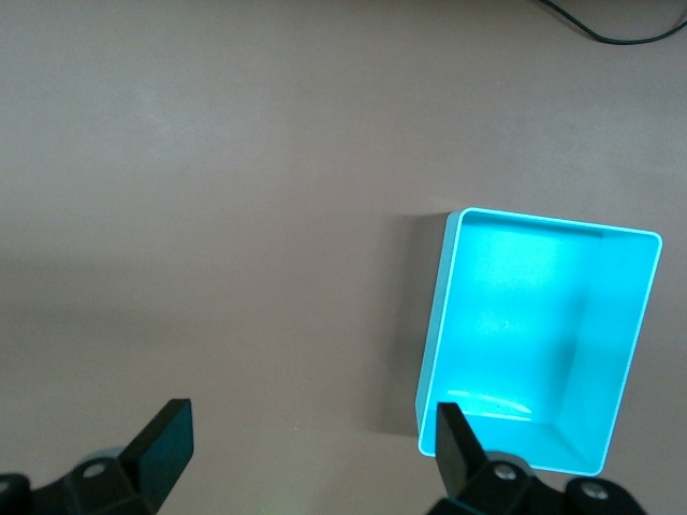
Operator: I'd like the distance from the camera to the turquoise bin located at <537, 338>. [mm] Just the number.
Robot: 606
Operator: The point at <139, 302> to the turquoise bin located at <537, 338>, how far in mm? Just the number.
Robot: 586
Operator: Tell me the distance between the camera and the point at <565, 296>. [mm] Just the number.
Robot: 594
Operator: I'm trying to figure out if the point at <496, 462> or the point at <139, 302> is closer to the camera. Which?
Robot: point at <496, 462>
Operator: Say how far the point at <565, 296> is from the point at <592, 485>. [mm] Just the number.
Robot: 561
